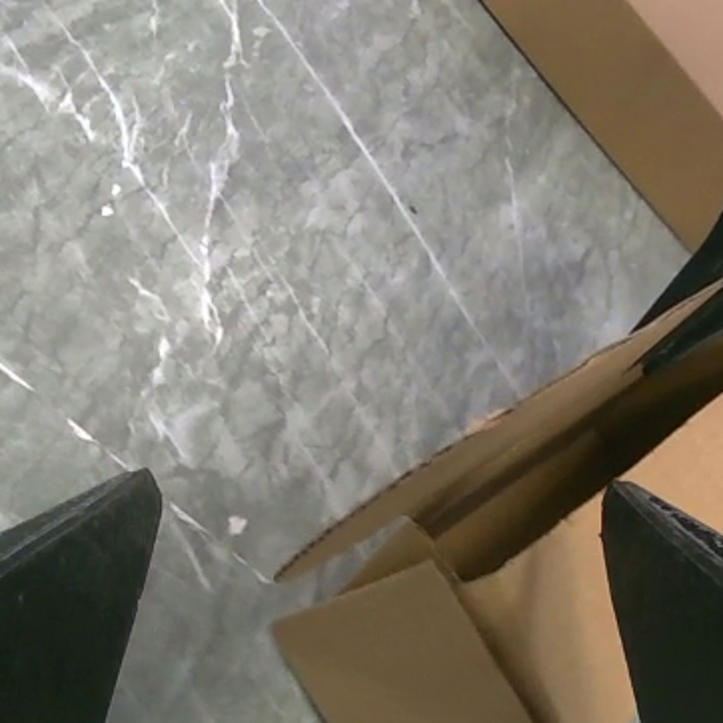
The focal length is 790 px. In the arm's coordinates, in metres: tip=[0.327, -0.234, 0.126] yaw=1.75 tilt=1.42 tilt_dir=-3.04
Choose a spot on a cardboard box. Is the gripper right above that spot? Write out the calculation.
Cardboard box: pixel (646, 20)
Spot straight below the gripper: (221, 627)
Gap right in the picture ~ 0.162 m
Gap up in the picture ~ 0.315 m
Picture right, in the arm's axes = (cos(yaw), sin(yaw)) = (cos(1.75), sin(1.75)) = (-0.178, 0.984)
Picture up, in the arm's axes = (-sin(yaw), cos(yaw)) = (-0.984, -0.178)
Move = gap right * picture right + gap up * picture up = 0.162 * (-0.178, 0.984) + 0.315 * (-0.984, -0.178) = (-0.339, 0.103) m
Target = tip + move = (0.327, -0.234) + (-0.339, 0.103) = (-0.012, -0.131) m
Distance to move = sqrt((-0.339)**2 + 0.103**2) = 0.354 m
Lined up (within 0.02 m)? 0.354 >= 0.02, so no
